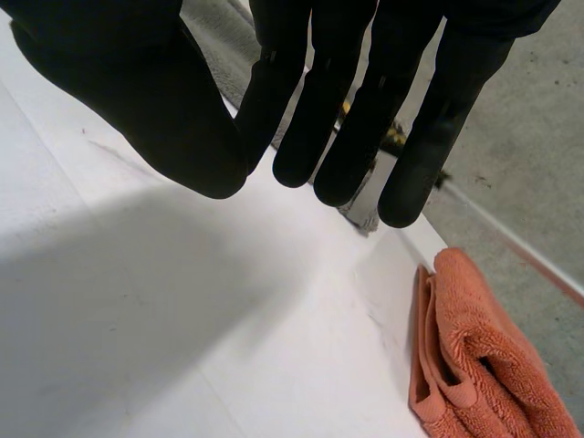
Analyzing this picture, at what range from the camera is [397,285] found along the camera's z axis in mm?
357

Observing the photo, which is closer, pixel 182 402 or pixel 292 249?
pixel 182 402

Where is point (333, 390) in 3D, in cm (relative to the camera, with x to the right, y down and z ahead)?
(2.6, 10.1, 20.8)

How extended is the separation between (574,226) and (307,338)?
529 mm

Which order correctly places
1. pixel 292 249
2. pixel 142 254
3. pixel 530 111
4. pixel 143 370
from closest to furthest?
pixel 143 370, pixel 142 254, pixel 292 249, pixel 530 111

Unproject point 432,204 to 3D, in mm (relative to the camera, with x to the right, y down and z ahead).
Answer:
(248, -19, 621)

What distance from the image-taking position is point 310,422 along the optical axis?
18.3 centimetres

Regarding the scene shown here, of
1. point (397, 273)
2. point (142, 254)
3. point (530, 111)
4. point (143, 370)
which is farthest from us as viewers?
point (530, 111)

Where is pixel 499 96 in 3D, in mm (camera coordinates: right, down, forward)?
(319, -181, 540)

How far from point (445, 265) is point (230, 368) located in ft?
0.833

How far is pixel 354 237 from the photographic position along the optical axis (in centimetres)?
35.2

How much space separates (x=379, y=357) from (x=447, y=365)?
1.96 inches

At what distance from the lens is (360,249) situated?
13.63 inches

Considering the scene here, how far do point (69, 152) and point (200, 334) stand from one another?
0.357 feet

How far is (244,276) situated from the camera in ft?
0.691

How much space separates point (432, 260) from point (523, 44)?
0.338m

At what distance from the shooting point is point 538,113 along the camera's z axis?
523 millimetres

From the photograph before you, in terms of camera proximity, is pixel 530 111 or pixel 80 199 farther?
pixel 530 111

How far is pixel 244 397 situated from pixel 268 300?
60 mm

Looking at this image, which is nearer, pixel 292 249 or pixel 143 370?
pixel 143 370

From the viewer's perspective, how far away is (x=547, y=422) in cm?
23.2

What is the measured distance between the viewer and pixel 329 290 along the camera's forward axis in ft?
0.872

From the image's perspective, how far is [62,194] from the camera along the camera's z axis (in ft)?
0.522
